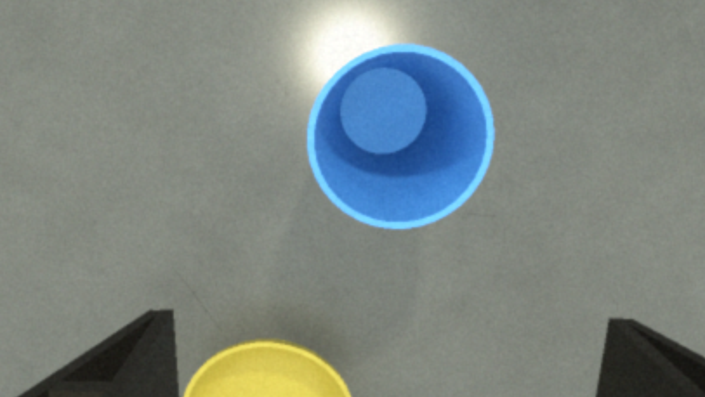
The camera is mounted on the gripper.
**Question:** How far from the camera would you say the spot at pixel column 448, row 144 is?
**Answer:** 31.5 cm

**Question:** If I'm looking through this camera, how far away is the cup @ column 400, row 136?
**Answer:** 36.6 cm

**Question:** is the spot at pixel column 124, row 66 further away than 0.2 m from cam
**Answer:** Yes

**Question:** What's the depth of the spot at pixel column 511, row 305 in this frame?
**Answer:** 40.1 cm

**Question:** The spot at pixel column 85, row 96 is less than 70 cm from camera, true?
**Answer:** Yes

